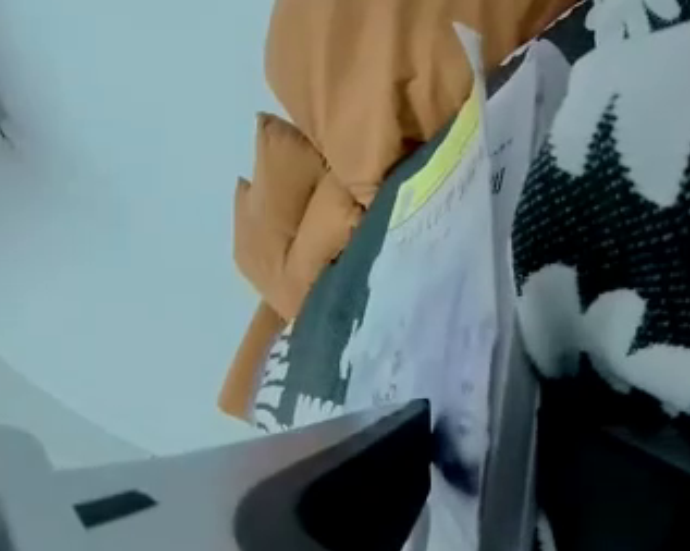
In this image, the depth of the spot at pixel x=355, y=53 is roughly 37.2 cm.
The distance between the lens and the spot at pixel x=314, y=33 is 40.3 cm.
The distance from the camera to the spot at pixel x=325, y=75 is 42.8 cm.
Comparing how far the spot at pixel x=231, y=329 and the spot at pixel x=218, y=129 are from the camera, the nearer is the spot at pixel x=218, y=129.
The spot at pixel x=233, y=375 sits 137.4 cm from the camera.
